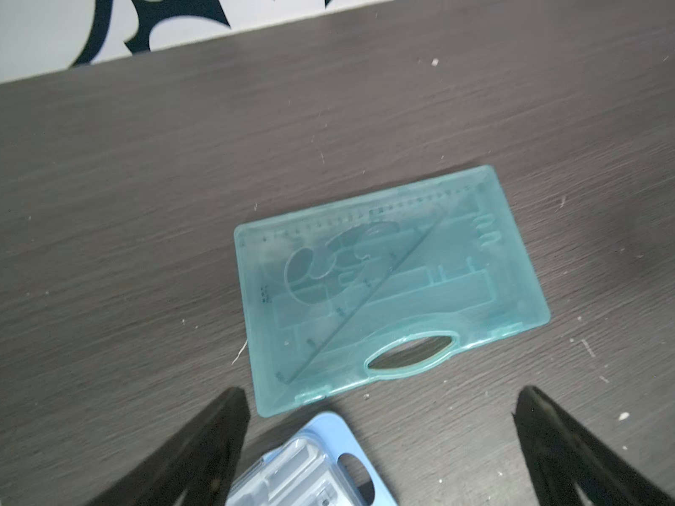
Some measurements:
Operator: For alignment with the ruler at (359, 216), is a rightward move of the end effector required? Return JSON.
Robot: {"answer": false}
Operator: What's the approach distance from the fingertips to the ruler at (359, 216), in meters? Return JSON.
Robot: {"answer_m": 0.205}
